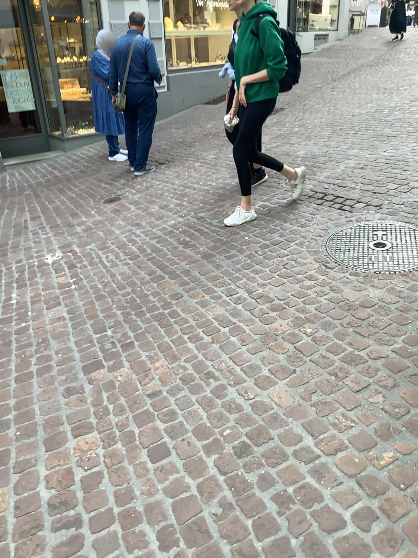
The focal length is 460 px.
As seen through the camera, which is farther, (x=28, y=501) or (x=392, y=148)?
(x=392, y=148)

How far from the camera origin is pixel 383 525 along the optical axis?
57.4 inches

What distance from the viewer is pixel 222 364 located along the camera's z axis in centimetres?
223

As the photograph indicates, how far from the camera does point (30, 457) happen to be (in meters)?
1.85

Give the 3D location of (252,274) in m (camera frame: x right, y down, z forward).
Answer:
(0.29, 0.01, 2.98)

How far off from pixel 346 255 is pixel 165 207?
184 cm

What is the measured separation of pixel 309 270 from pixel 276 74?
1443mm

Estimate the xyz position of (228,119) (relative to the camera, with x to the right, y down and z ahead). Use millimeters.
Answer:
(155, -1153, 3500)

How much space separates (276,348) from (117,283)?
1270mm

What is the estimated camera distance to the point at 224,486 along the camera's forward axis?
1635 mm

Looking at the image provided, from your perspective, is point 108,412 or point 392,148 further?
point 392,148

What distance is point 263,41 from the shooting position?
319cm

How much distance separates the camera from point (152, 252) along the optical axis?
3.44 m

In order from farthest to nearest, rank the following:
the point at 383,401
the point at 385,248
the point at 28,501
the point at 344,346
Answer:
the point at 385,248
the point at 344,346
the point at 383,401
the point at 28,501

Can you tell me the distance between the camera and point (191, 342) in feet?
7.90

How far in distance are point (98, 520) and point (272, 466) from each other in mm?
633

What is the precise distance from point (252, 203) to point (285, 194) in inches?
12.8

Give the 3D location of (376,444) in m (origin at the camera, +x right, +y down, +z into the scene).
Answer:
(0.62, 0.63, 1.72)

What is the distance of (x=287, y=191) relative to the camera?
4156 mm

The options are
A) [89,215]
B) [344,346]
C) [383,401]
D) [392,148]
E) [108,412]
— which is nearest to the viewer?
[383,401]

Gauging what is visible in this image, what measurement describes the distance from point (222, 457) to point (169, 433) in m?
0.25

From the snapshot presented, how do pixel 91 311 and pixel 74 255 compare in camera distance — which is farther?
pixel 74 255

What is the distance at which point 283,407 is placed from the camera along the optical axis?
76.3 inches
